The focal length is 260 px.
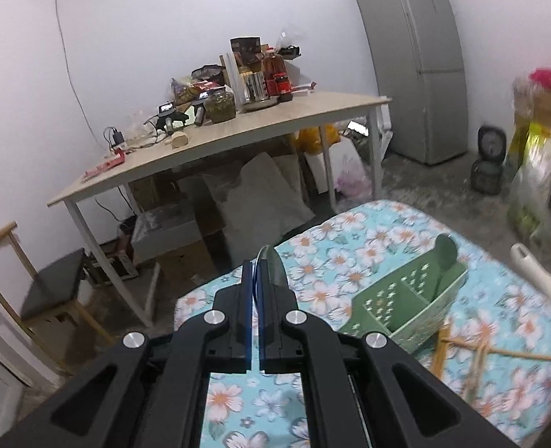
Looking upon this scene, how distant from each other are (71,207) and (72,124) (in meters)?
1.285

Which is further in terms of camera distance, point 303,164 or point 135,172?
point 303,164

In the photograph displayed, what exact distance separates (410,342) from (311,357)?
0.830 ft

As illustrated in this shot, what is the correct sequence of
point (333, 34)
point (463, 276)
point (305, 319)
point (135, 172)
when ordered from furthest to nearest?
point (333, 34) > point (135, 172) > point (463, 276) > point (305, 319)

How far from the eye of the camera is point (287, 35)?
136.6 centimetres

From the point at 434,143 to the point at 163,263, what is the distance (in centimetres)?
199.8

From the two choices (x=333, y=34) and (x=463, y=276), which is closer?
(x=463, y=276)

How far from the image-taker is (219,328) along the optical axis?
0.246 feet

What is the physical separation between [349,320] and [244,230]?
1.001 meters

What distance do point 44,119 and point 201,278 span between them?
58.07 inches

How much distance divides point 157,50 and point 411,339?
7.078ft

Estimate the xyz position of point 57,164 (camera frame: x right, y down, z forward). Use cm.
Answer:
(-141.1, -35.9, 119.0)

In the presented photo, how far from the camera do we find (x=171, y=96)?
1.384 meters

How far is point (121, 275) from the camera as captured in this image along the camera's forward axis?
1366mm

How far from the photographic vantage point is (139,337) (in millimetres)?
65

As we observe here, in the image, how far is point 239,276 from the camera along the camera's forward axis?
503 millimetres

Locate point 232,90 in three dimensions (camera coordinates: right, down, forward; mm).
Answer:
(-195, -631, 1087)

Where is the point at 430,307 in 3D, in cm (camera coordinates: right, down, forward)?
(15.6, 8.6, 21.4)

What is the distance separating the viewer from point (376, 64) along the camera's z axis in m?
1.818

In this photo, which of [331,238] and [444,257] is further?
[331,238]

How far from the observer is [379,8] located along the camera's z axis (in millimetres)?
1352

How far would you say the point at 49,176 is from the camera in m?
1.093

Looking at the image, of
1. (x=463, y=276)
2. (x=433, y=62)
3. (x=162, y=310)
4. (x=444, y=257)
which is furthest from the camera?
(x=433, y=62)
